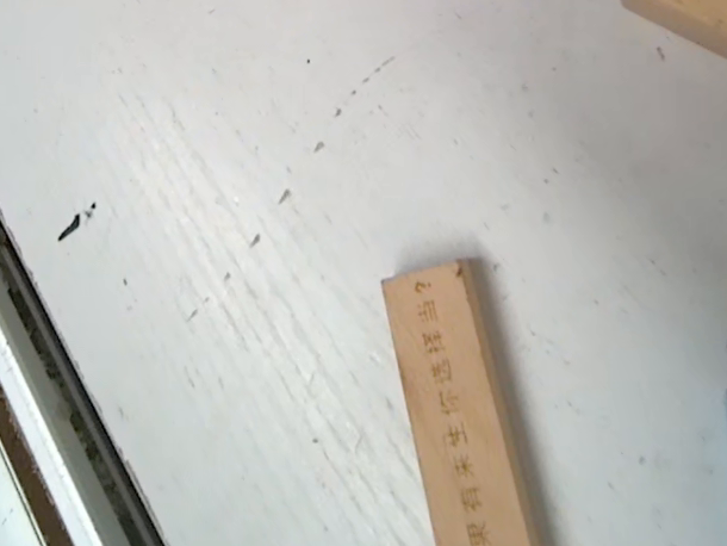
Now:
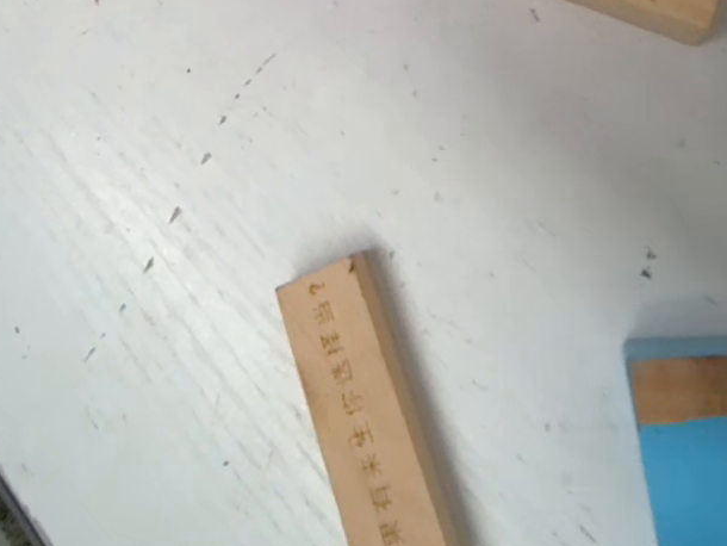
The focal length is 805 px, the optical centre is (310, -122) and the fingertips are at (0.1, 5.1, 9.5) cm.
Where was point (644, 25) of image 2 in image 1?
out of view
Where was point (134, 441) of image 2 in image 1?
[226, 405]
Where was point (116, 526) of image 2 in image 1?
[203, 481]
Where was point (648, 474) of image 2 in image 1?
out of view
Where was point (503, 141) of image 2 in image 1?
[618, 173]
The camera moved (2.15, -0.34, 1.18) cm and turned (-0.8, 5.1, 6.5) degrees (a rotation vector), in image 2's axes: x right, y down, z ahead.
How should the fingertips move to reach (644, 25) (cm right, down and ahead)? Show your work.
In image 1: out of view, so can't triangulate
Depth ~ 22.4 cm
Right of the camera ~ 9.3 cm
Down from the camera ~ 3.8 cm
From the fingertips = (right, down, depth) - fingertips = (9.3, 3.8, 22.4) - (0.1, 5.1, 9.5) = (9.2, -1.3, 12.9) cm
Between the fingers? no
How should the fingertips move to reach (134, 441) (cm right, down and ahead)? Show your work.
In image 1: (226, 405)
Lens distortion: small
With the camera's turn undone = (226, 405) rotated by (0.8, -5.1, -6.5) degrees = (214, 404)
Parallax in x = 214 - 134 = 80 px
Pixels from centre = 214 - 310 = -96 px
Depth = (focal length * move right - pixels from centre * move ahead) / parallax = (805 * 2.15 - (-96) * 1.18) / 80 = (1730.75 - (-113.28)) / 80 = 1844.03 / 80 = 23.1 cm
Right of the camera ~ -5.1 cm
Down from the camera ~ 15.1 cm
From the fingertips = (right, down, depth) - fingertips = (-5.1, 15.1, 23.1) - (0.1, 5.1, 9.5) = (-5.2, 10.0, 13.6) cm
Between the fingers? no
